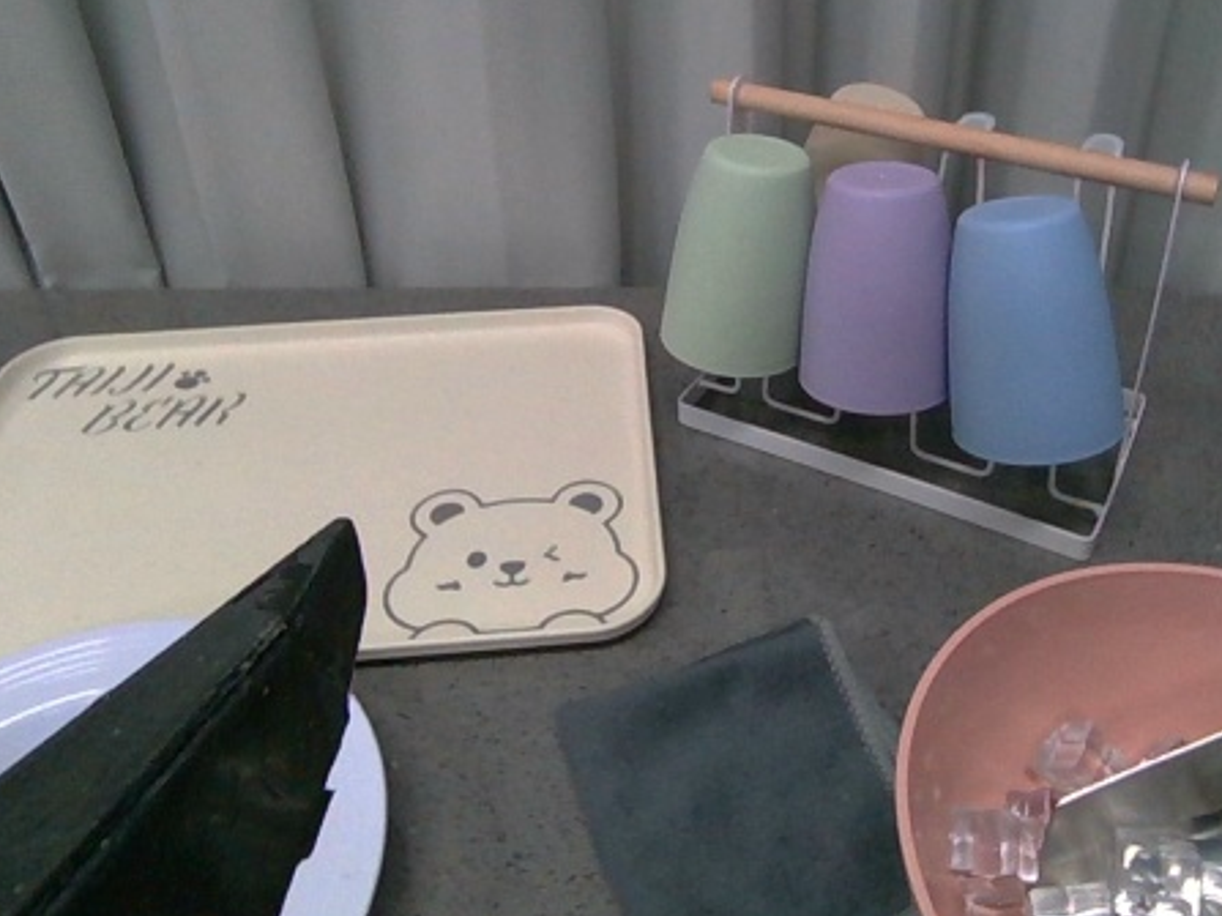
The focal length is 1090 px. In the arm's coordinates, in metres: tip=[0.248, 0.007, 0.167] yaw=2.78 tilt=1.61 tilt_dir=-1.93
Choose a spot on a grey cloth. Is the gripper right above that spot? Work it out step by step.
Grey cloth: pixel (728, 797)
Spot straight below the gripper: below the image
Error right in the image ≈ -0.006 m
Error up in the image ≈ 0.189 m
Image right, in the arm's axes = (cos(yaw), sin(yaw)) = (cos(2.78), sin(2.78)) = (-0.935, 0.354)
Image up, in the arm's axes = (-sin(yaw), cos(yaw)) = (-0.354, -0.935)
Move = error right × image right + error up × image up = -0.006 × (-0.935, 0.354) + 0.189 × (-0.354, -0.935) = (-0.061, -0.179) m
Goal = tip + move = (0.248, 0.007) + (-0.061, -0.179) = (0.187, -0.172) m
Distance to move = √((-0.061)² + (-0.179)²) = 0.189 m
Lined up (within 0.02 m)? 0.189 ≥ 0.02, so no
